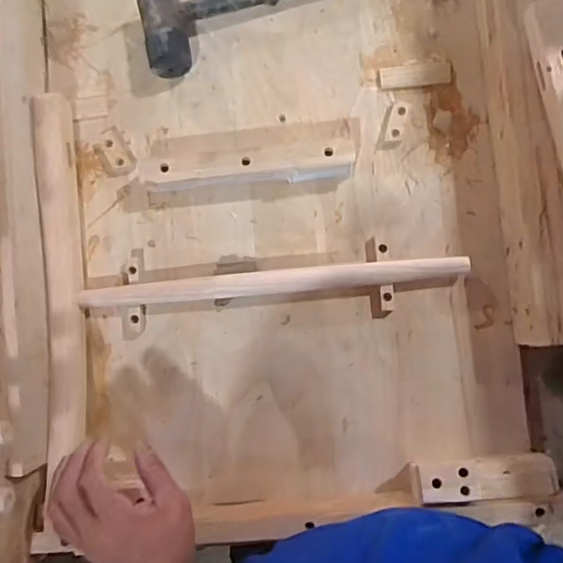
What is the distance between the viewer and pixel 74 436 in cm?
59.4

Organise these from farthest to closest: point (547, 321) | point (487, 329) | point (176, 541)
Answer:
1. point (487, 329)
2. point (547, 321)
3. point (176, 541)

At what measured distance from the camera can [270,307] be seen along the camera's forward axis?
61.6 centimetres

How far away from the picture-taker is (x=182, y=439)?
61.9 centimetres

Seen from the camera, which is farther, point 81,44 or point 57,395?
point 81,44

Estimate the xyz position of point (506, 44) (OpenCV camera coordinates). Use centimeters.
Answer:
(22.0, -23.1, 56.1)

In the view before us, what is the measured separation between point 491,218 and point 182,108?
1.189 feet

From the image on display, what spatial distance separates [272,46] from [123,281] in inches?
12.35

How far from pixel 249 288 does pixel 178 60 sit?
0.257 m

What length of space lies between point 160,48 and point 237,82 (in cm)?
9.2

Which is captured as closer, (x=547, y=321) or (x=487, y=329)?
(x=547, y=321)

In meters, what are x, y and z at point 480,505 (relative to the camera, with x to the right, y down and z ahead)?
(0.188, 0.212, 0.541)

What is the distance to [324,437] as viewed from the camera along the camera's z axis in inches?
24.12

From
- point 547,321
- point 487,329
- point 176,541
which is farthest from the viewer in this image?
point 487,329

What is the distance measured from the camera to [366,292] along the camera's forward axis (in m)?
0.614

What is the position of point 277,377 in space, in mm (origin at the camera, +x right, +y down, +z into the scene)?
(-4, 104, 616)

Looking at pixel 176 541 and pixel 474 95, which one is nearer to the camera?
pixel 176 541

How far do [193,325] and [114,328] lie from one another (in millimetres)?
88

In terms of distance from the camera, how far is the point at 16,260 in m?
0.549

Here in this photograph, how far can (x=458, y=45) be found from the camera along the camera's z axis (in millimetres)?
629

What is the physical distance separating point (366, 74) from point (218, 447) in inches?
17.42

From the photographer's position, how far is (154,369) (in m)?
0.628

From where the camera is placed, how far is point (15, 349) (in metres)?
0.538
